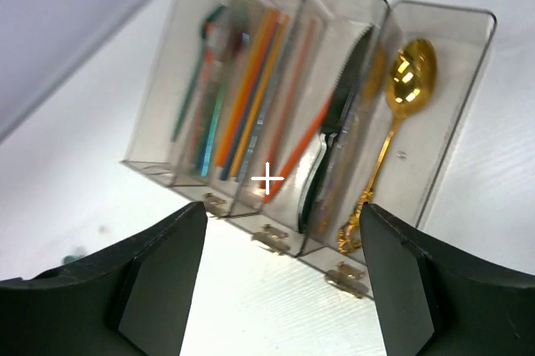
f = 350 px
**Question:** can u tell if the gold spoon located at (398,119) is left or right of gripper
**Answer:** right

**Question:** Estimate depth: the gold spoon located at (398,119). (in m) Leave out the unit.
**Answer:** 0.320

